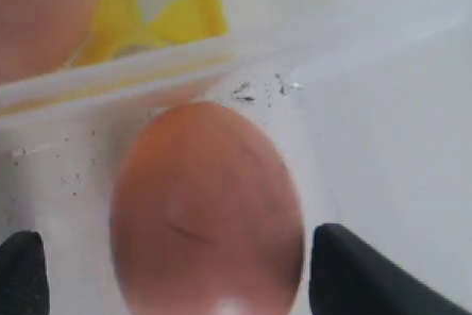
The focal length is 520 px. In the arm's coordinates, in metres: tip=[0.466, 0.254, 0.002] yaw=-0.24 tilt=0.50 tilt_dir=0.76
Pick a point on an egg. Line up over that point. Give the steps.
Egg: at (205, 231)
Going straight down, the gripper lands at: (176, 268)
Gap right in the image ≈ -0.002 m
Gap up in the image ≈ 0.012 m
Image right, in the arm's axes = (cos(yaw), sin(yaw)) = (cos(-0.24), sin(-0.24)) = (0.971, -0.238)
Image up, in the arm's axes = (-sin(yaw), cos(yaw)) = (0.238, 0.971)
Move = gap right × image right + gap up × image up = -0.002 × (0.971, -0.238) + 0.012 × (0.238, 0.971) = (0.001, 0.012) m
Goal = tip + move = (0.466, 0.254) + (0.001, 0.012) = (0.467, 0.266) m
Length of the move = √(0.001² + 0.012²) = 0.012 m
Lined up already (within 0.02 m)? 0.012 < 0.02, so yes
